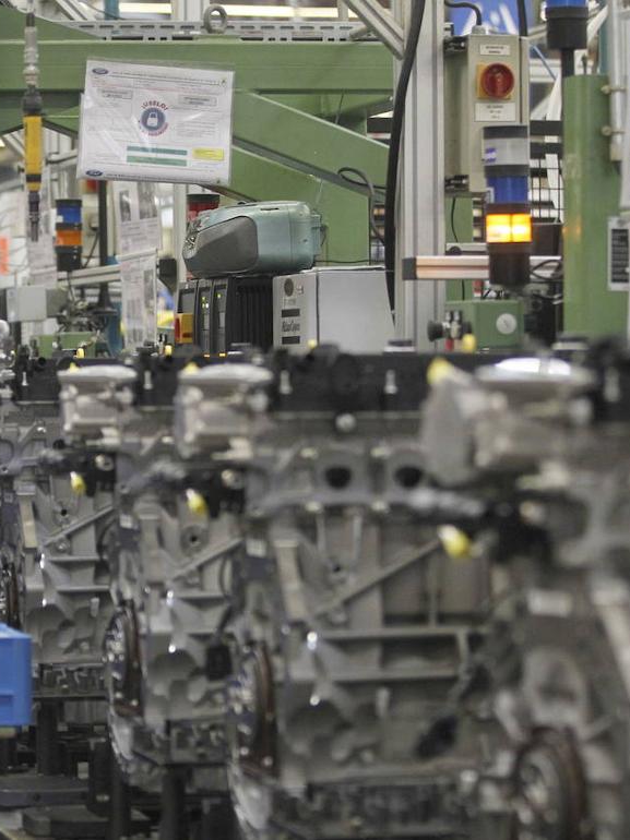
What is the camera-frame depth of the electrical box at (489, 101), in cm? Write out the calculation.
Edges: (479, 33), (479, 194)
Actual size across the line of sight ≈ 37.9 cm
Apparent size = 194 − 33 = 161 px
Focal length ≈ 1980 px
Depth = focal length × actual size ÷ apparent size = 1980 × 37.9 ÷ 161 = 466.1 cm
